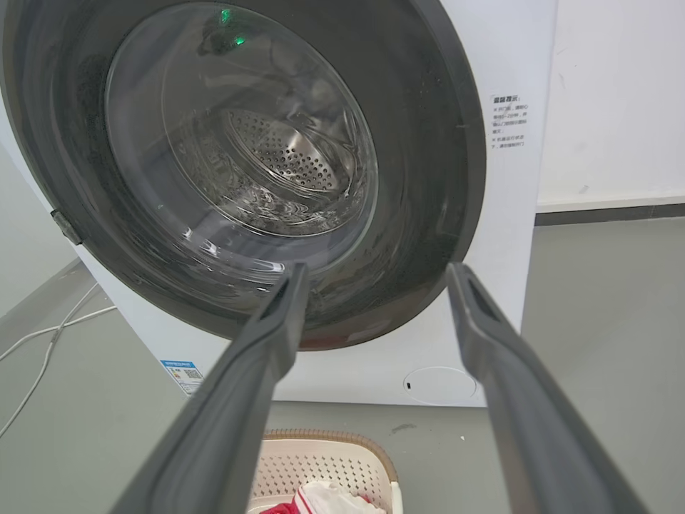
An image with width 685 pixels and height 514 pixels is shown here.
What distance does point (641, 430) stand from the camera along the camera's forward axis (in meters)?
0.505

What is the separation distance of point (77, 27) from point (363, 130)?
0.908 feet

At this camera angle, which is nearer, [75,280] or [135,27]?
[135,27]

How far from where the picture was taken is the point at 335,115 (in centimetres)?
36.9

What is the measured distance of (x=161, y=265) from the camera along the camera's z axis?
0.482m

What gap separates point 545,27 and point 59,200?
54.0cm

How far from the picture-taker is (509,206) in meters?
0.354

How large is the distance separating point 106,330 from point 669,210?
161.9 cm

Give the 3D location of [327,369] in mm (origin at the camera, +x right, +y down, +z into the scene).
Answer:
(-24, 186, 590)

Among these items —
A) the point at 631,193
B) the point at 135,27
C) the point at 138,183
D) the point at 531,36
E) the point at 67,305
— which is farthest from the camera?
the point at 67,305

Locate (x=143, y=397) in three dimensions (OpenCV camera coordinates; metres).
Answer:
(-0.443, 0.312, 0.815)

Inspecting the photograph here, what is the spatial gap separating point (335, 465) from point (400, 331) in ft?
0.691

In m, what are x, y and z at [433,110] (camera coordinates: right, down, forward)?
(0.073, -0.119, 0.280)

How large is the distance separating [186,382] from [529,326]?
70.3cm

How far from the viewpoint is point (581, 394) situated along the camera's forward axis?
1.889ft

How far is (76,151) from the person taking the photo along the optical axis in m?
0.406

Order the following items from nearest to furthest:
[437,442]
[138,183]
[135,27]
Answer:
[135,27], [138,183], [437,442]

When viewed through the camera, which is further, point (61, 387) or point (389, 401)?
point (61, 387)

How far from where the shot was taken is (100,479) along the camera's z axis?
669mm

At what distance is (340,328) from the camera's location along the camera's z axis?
0.454 m

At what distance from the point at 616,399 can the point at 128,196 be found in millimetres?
793

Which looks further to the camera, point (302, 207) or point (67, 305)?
point (67, 305)

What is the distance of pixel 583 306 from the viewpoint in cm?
72.3
